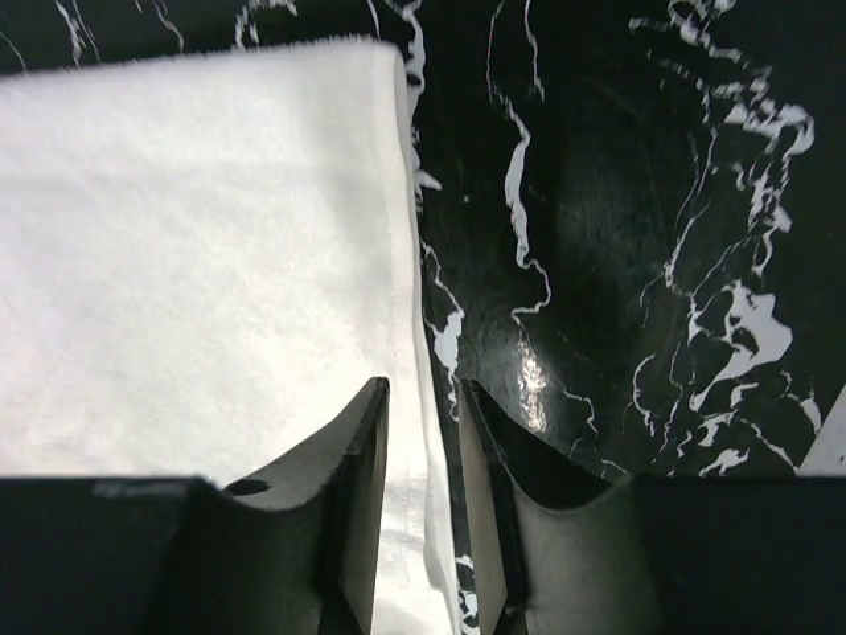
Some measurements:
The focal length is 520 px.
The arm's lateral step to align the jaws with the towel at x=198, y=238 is 9.7 centimetres left.
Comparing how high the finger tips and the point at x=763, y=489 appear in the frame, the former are higher.
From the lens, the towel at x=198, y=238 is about 22.3 centimetres away.
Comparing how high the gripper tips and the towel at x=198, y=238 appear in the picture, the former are lower.
